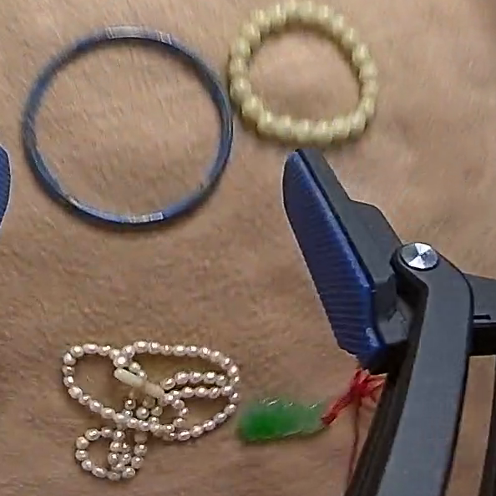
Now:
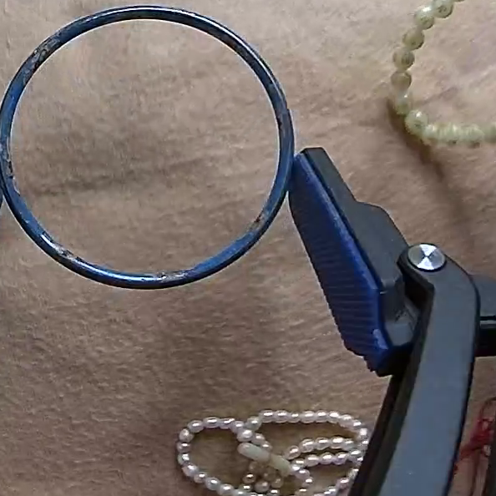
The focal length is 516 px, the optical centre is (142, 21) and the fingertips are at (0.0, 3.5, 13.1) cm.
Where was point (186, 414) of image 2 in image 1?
[68, 340]
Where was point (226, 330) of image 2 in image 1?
[100, 264]
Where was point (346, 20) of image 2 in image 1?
out of view
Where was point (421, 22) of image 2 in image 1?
out of view
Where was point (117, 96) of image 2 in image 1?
[8, 58]
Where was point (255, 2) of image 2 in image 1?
out of view
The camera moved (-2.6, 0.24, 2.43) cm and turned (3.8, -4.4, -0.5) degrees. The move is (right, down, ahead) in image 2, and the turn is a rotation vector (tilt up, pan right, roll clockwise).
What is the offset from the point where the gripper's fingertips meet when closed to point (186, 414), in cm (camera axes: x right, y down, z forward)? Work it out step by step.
Same point in image 1: (68, 340)
Lens distortion: too large to triangulate
Depth ≈ 11.1 cm
Right of the camera ≈ 1.2 cm
Down from the camera ≈ 10.8 cm
From the fingertips = (right, down, depth) - fingertips = (1.2, 10.8, 11.1) - (0.0, 3.5, 13.1) = (1.2, 7.3, -2.0) cm
If I closed now, would that point be between the fingertips? no
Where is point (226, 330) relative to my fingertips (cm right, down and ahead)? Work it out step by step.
Same point in image 1: (100, 264)
Lens distortion: too large to triangulate
Depth ≈ 12.4 cm
Right of the camera ≈ 2.4 cm
Down from the camera ≈ 8.6 cm
From the fingertips = (right, down, depth) - fingertips = (2.4, 8.6, 12.4) - (0.0, 3.5, 13.1) = (2.4, 5.1, -0.7) cm
If I closed now, would that point be between the fingertips? no
